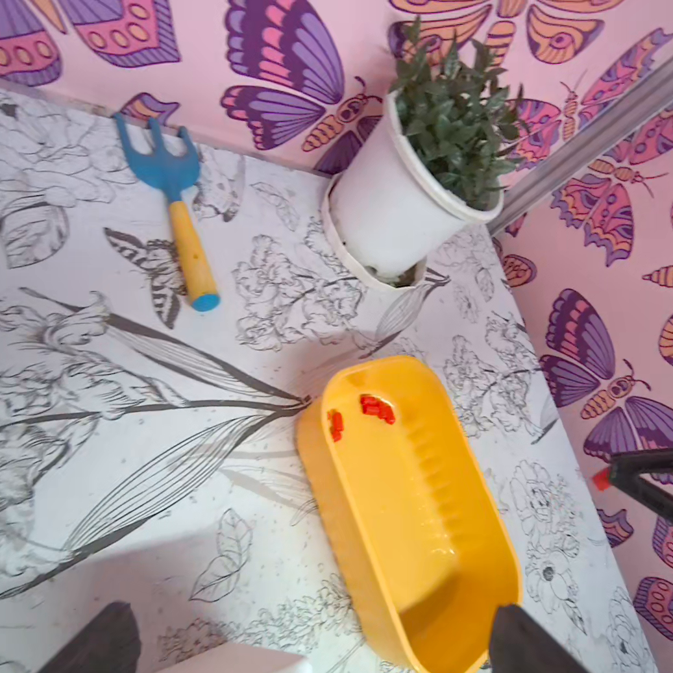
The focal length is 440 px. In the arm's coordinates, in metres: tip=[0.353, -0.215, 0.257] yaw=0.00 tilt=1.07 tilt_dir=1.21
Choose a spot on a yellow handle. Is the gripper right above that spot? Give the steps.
Yellow handle: at (202, 287)
Going straight down, the gripper lands at: (109, 632)
Error right in the image ≈ 0.019 m
Error up in the image ≈ 0.244 m
Image right, in the arm's axes = (cos(yaw), sin(yaw)) = (cos(0.00), sin(0.00)) = (1.000, 0.000)
Image up, in the arm's axes = (-sin(yaw), cos(yaw)) = (0.000, 1.000)
Move = error right × image right + error up × image up = 0.019 × (1.000, 0.000) + 0.244 × (0.000, 1.000) = (0.019, 0.244) m
Goal = tip + move = (0.353, -0.215) + (0.019, 0.244) = (0.372, 0.029) m
Distance to move = √(0.019² + 0.244²) = 0.245 m
Lined up (within 0.02 m)? 0.245 ≥ 0.02, so no
